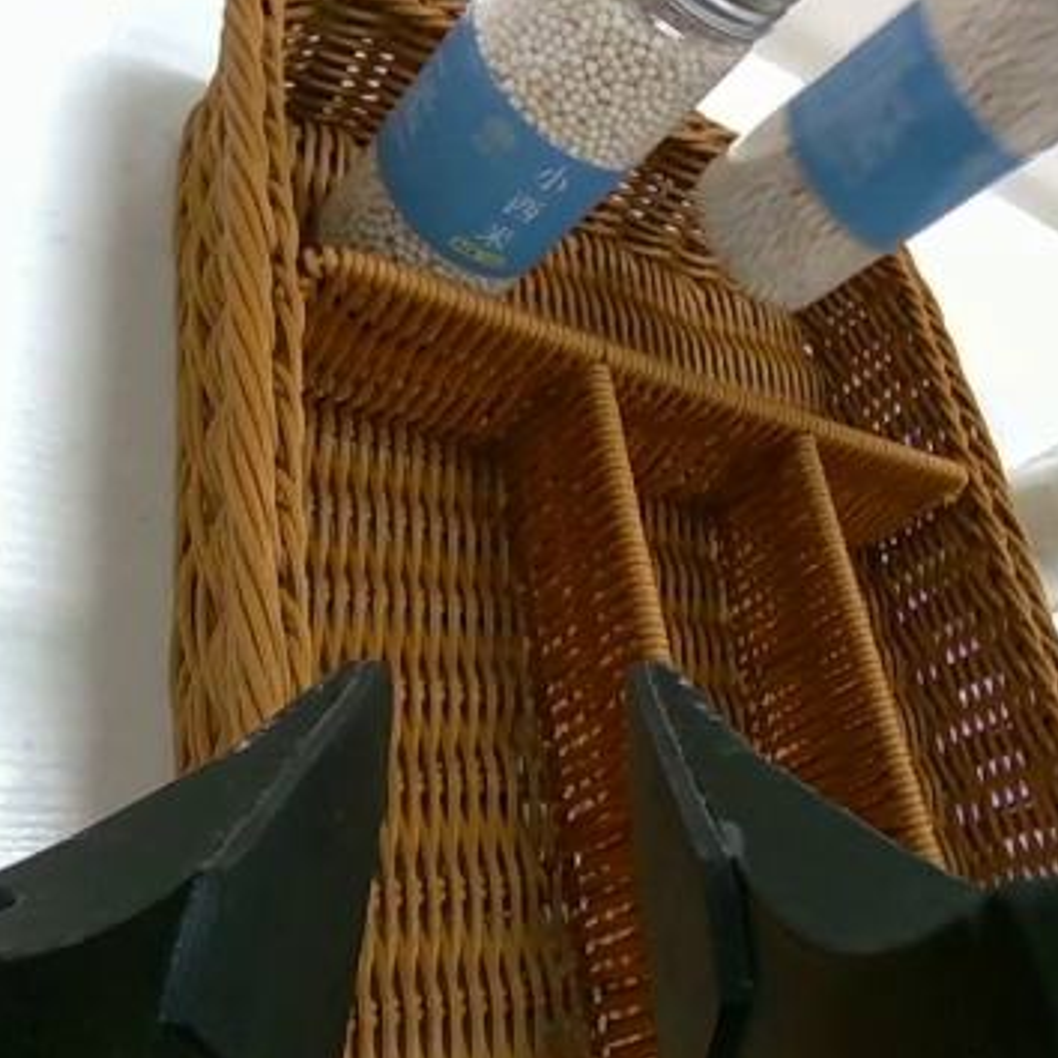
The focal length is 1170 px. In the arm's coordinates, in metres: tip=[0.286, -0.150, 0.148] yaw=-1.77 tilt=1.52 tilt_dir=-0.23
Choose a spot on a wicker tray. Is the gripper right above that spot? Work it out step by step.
Wicker tray: pixel (518, 497)
Spot straight below the gripper: (141, 948)
Error right in the picture ≈ 0.078 m
Error up in the picture ≈ 0.140 m
Picture right, in the arm's axes = (cos(yaw), sin(yaw)) = (cos(-1.77), sin(-1.77)) = (-0.198, -0.980)
Picture up, in the arm's axes = (-sin(yaw), cos(yaw)) = (0.980, -0.198)
Move = error right * picture right + error up * picture up = 0.078 * (-0.198, -0.980) + 0.140 * (0.980, -0.198) = (0.122, -0.104) m
New position = tip + move = (0.286, -0.150) + (0.122, -0.104) = (0.408, -0.254) m
Length of the move = sqrt(0.122^2 + (-0.104)^2) = 0.160 m
Lined up (within 0.02 m)? 0.160 >= 0.02, so no
